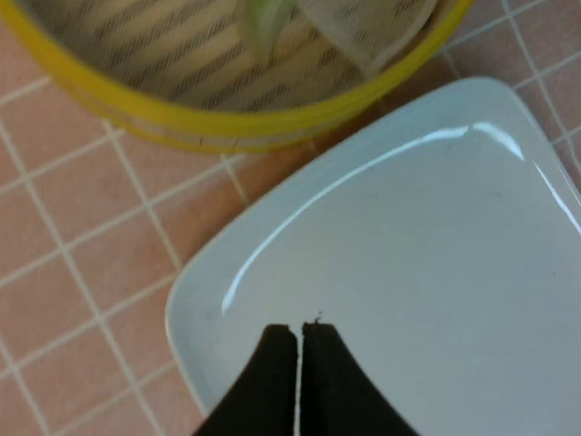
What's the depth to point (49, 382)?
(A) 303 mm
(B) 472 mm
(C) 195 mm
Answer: A
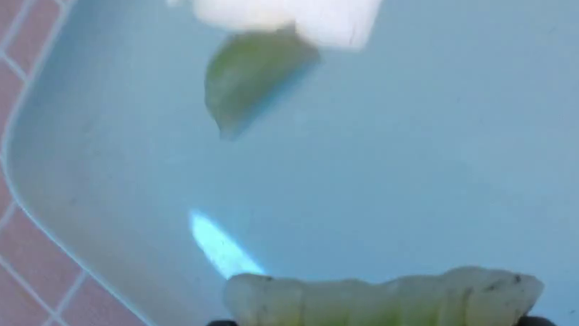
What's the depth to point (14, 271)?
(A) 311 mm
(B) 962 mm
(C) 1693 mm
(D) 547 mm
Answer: A
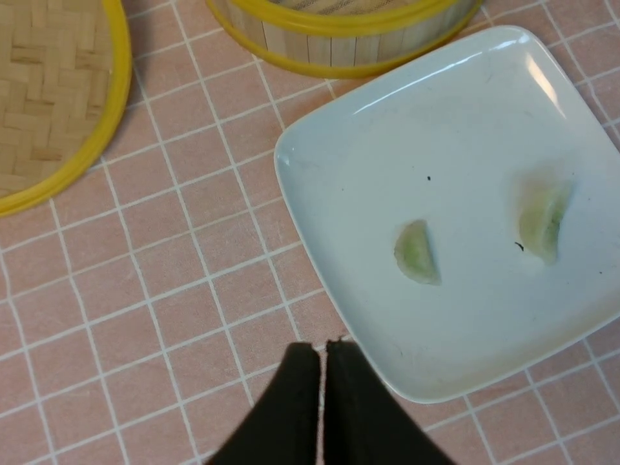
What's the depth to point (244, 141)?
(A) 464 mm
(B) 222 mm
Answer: A
